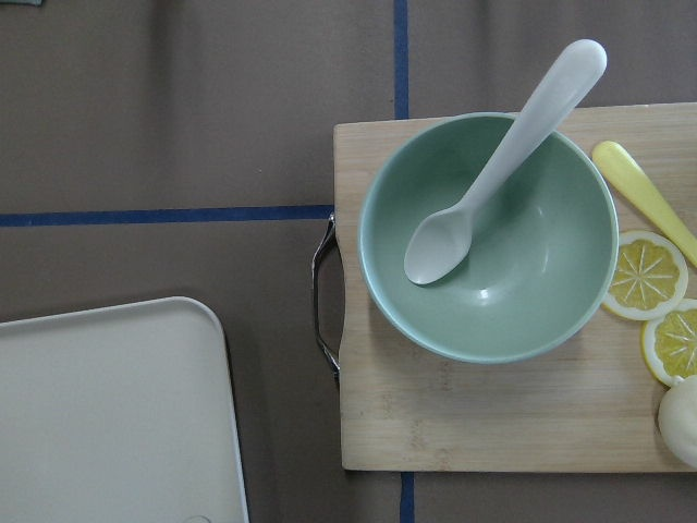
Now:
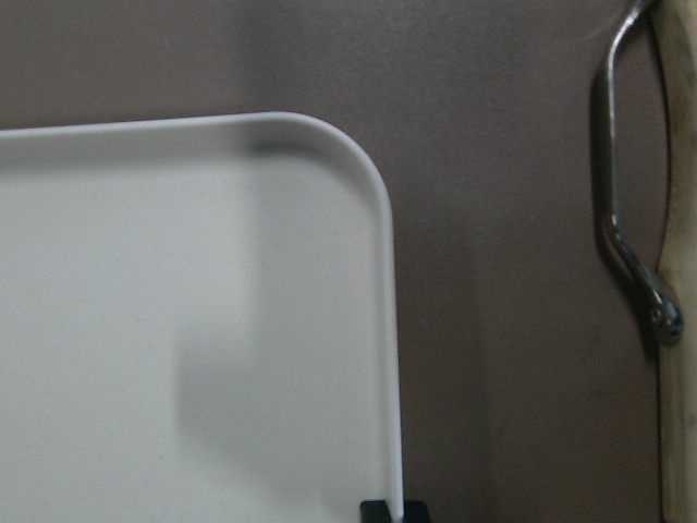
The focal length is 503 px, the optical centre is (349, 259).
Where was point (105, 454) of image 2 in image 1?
[44, 440]
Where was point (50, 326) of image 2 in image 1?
[13, 375]
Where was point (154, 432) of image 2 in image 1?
[68, 427]
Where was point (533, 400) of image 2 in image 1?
[256, 400]
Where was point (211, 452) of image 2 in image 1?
[98, 435]
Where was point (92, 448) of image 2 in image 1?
[38, 437]
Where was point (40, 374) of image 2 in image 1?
[10, 400]
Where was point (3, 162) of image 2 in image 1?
out of view
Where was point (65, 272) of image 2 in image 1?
[20, 347]
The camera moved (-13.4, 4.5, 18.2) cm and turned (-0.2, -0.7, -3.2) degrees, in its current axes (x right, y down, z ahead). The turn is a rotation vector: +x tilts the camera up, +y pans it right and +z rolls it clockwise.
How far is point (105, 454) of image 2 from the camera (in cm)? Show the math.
In image 1: (44, 440)
Lens distortion: small
With the camera's turn undone = (44, 440) rotated by (0.2, 0.7, 3.2) degrees = (43, 420)
Shift in x = 43 - 105 = -62 px
Pixels from centre = 43 - 349 = -306 px
Depth = (focal length × move right - pixels from centre × move ahead) / shift = (503 × (-13.4) - (-306) × 18.2) / (-62) = (-6740.2 - (-5569.2)) / (-62) = -1171 / (-62) = 18.9 cm
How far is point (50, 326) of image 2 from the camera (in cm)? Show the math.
In image 1: (13, 375)
Lens distortion: small
With the camera's turn undone = (13, 375) rotated by (0.2, 0.7, 3.2) degrees = (16, 354)
Shift in x = 16 - 50 = -34 px
Pixels from centre = 16 - 349 = -333 px
Depth = (focal length × move right - pixels from centre × move ahead) / shift = (503 × (-13.4) - (-333) × 18.2) / (-34) = (-6740.2 - (-6060.6)) / (-34) = -679.6 / (-34) = 20.0 cm
